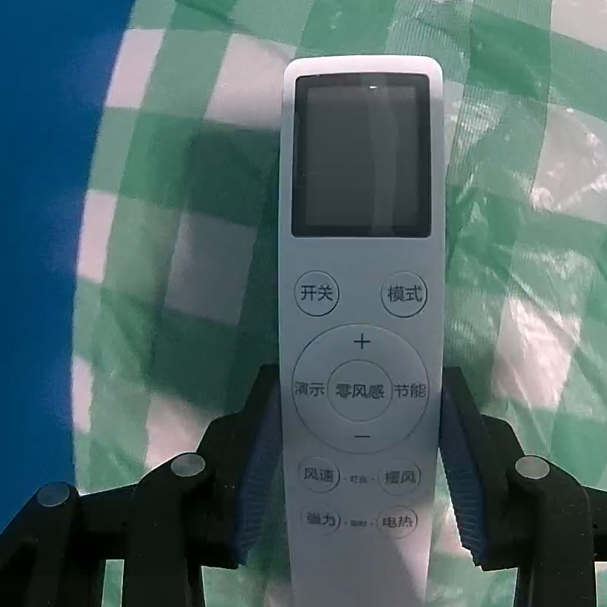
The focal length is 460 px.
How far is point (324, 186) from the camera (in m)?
0.102
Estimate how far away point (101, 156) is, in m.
0.134
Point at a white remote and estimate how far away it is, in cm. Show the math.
Location: (364, 120)
Edge pixels: (280, 355), (442, 357)
Size in pixels = √((442 - 280)² + (357 - 355)²) = 162 px
Actual size ≈ 3.7 cm
Depth = focal length × actual size / size in pixels = 460 × 3.7 / 162 = 10.5 cm
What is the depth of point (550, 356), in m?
0.123
